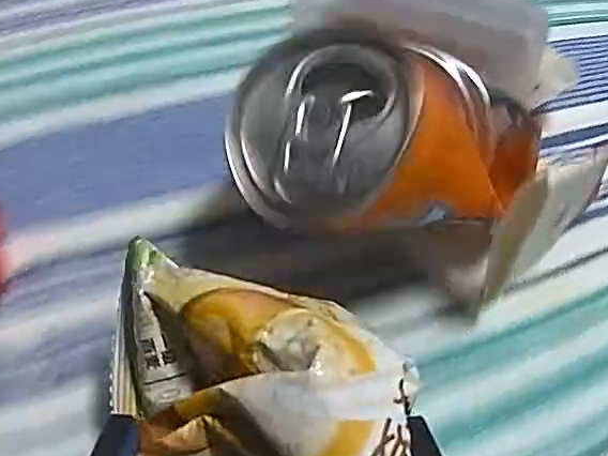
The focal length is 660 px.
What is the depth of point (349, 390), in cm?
10.4
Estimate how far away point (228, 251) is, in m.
0.199
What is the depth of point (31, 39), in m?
0.283
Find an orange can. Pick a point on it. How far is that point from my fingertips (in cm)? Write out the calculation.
Where the fingertips would meet: pixel (264, 421), depth ≈ 13.1 cm
Orange can: pixel (408, 140), depth ≈ 13.4 cm
Forward = object depth - fingertip depth = 13.4 - 13.1 = 0.3 cm
Right of the fingertips ≈ 3.0 cm
Down from the fingertips ≈ -5.8 cm
Total distance = √(forward² + right² + down²) = √(0.3² + 3.0² + (-5.8)²) = 6.5 cm
